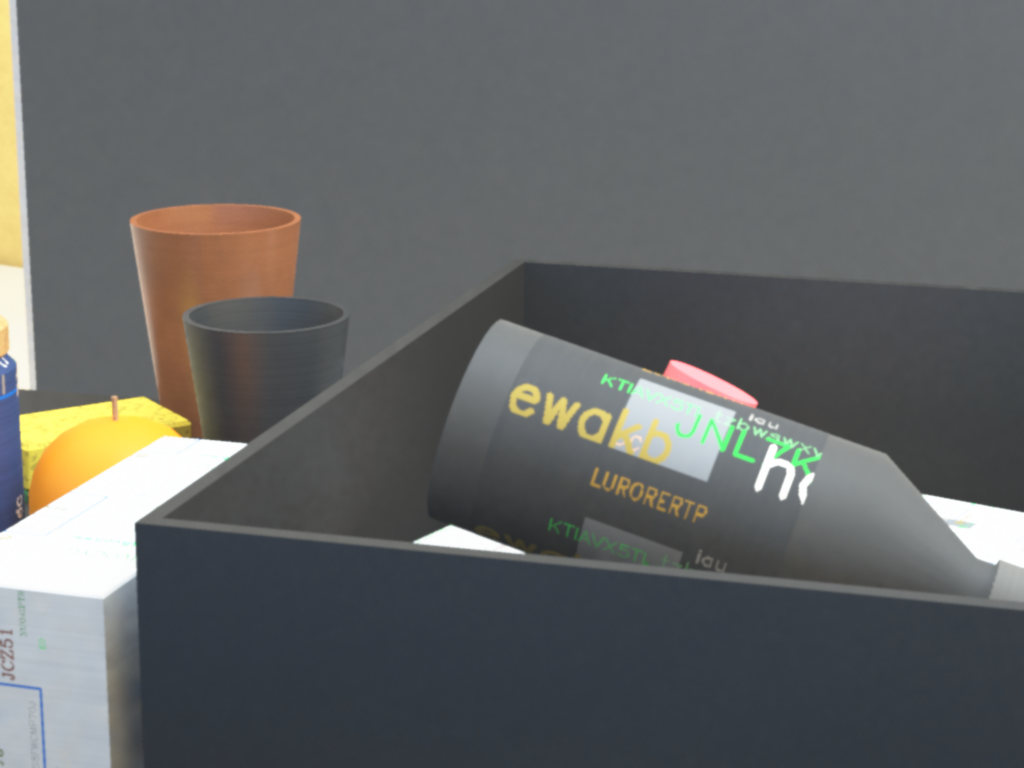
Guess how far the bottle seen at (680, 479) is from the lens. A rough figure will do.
0.66 m
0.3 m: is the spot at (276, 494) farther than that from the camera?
yes
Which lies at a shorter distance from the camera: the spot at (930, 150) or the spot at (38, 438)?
the spot at (38, 438)
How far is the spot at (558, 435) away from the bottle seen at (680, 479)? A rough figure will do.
0.04 m
